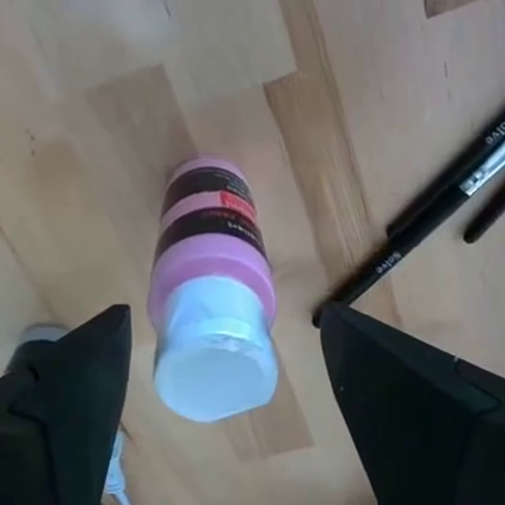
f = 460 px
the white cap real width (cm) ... 2.3
